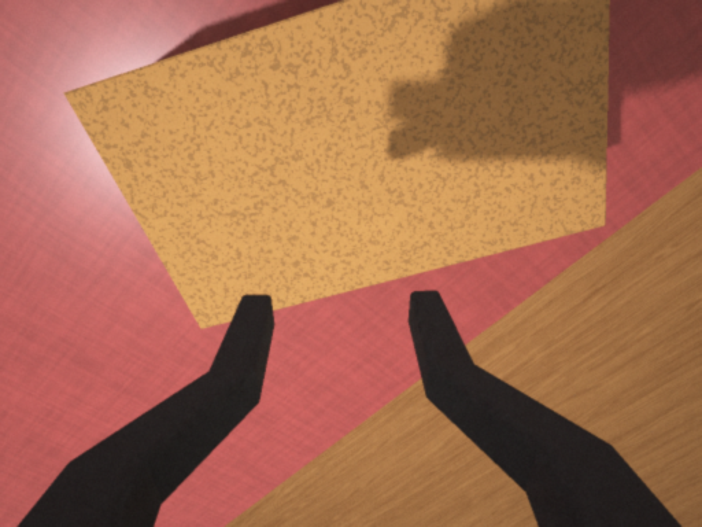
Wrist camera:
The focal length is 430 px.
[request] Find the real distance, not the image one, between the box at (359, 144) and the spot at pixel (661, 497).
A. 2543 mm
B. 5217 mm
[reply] A. 2543 mm
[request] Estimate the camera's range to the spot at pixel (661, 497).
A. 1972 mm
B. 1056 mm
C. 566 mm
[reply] A. 1972 mm
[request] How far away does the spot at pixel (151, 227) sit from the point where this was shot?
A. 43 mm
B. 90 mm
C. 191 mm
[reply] C. 191 mm
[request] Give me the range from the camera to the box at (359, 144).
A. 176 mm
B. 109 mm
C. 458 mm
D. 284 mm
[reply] A. 176 mm
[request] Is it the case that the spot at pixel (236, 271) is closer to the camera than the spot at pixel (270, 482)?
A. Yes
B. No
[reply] A. Yes
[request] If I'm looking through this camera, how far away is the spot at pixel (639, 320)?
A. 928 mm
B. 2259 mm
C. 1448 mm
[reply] C. 1448 mm
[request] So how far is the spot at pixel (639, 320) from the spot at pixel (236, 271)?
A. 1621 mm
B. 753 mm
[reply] A. 1621 mm
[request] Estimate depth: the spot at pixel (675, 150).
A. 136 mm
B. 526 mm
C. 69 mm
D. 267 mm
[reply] D. 267 mm
